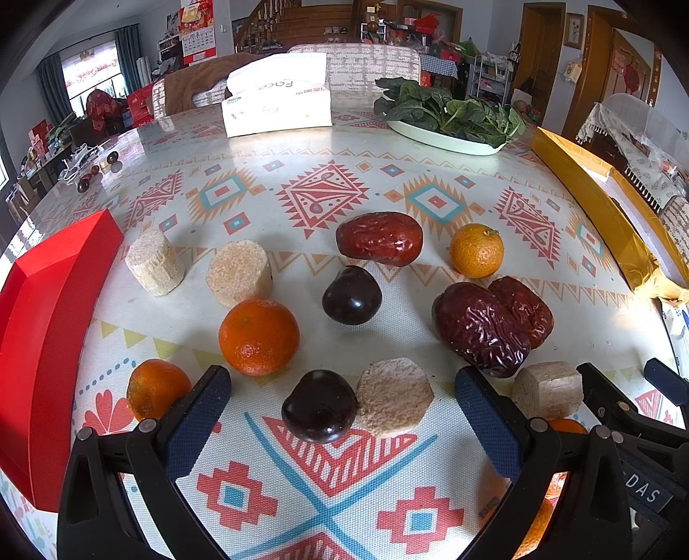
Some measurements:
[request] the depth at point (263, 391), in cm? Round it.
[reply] roughly 11 centimeters
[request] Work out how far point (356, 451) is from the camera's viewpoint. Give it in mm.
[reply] roughly 96 millimeters
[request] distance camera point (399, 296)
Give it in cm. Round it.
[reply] roughly 14 centimeters
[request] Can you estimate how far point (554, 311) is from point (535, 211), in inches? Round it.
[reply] roughly 5 inches
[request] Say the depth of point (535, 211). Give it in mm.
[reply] roughly 202 millimeters
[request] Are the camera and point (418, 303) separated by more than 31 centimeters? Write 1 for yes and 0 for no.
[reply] 0
